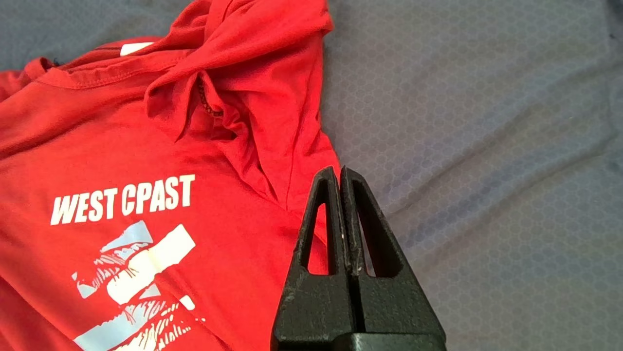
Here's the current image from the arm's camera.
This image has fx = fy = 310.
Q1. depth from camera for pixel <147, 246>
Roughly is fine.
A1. The camera is separated from pixel <147, 246> by 0.25 metres.

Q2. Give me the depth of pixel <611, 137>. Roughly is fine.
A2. Judging by eye, pixel <611, 137> is 0.22 metres from the camera.

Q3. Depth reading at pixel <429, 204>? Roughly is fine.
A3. In this image, the depth of pixel <429, 204> is roughly 0.23 metres.

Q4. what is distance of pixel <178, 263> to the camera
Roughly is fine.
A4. In camera coordinates, pixel <178, 263> has a depth of 0.24 metres.

